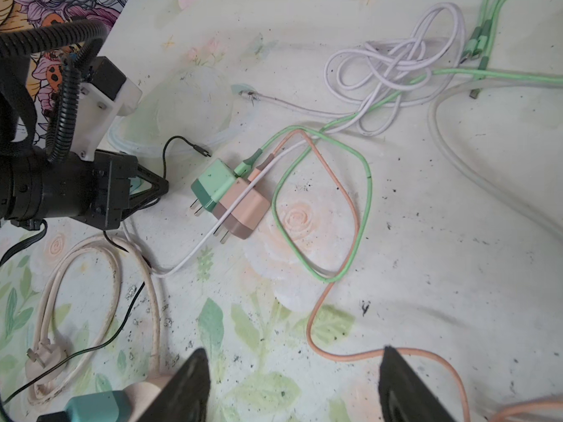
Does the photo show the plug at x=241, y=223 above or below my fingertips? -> In the photo, the plug at x=241, y=223 is above the fingertips.
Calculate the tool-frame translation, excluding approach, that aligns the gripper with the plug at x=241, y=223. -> Shift 1.9 in to the left and 2.1 in down.
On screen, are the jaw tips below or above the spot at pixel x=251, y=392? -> The jaw tips appear above the spot at pixel x=251, y=392 in the picture.
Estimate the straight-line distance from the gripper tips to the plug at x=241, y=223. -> The plug at x=241, y=223 is 7.4 in away.
